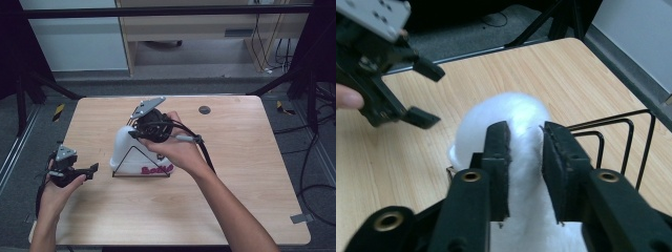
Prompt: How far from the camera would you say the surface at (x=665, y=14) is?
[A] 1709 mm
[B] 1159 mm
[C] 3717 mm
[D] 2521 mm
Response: B

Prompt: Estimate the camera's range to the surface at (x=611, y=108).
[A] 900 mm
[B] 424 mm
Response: B

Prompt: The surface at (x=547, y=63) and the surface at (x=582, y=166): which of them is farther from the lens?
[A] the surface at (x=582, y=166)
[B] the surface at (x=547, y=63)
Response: B

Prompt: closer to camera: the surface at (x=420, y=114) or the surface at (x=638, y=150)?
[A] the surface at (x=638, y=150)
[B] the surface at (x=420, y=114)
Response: B

